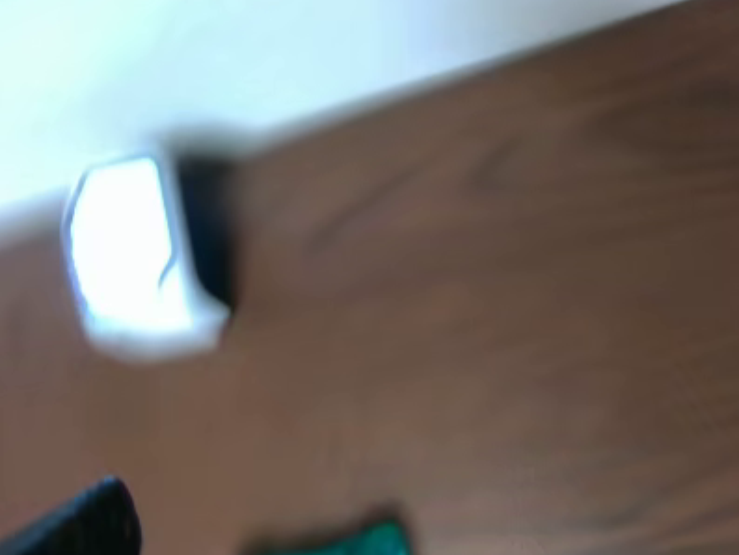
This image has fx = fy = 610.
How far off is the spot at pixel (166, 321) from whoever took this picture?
45.4 centimeters.
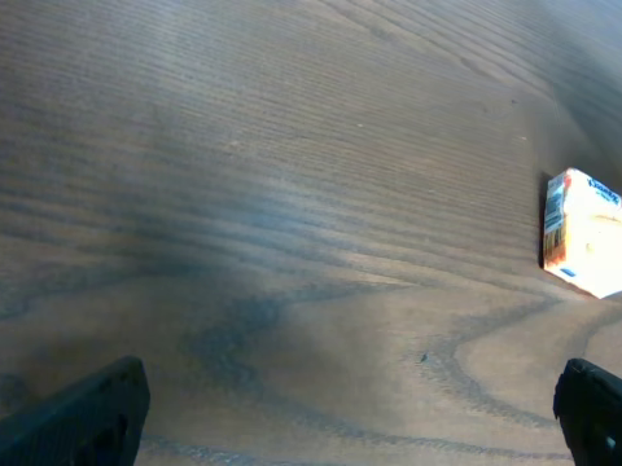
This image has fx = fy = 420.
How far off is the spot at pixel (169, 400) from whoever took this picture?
15.8 centimeters.
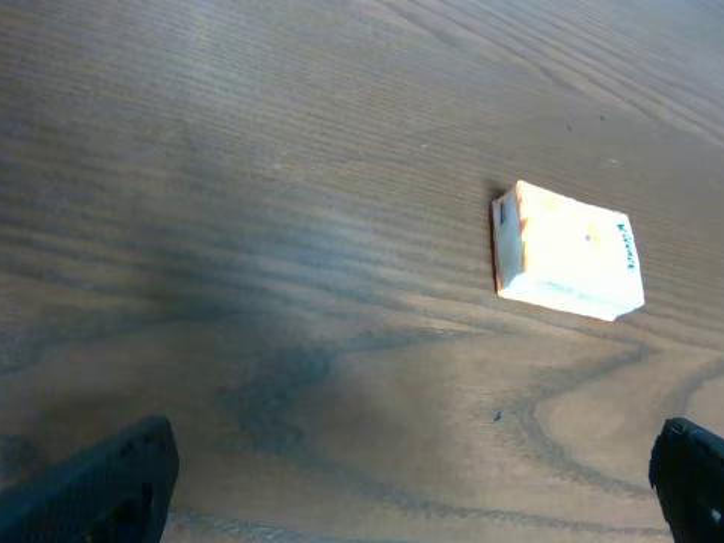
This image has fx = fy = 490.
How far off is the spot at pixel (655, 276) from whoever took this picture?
27.6 centimeters.
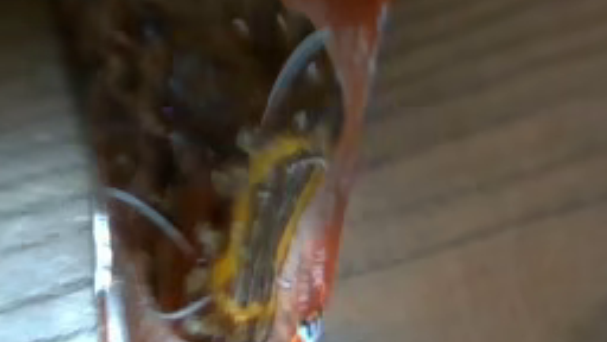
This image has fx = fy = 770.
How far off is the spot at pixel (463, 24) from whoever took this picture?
12.9 centimeters.
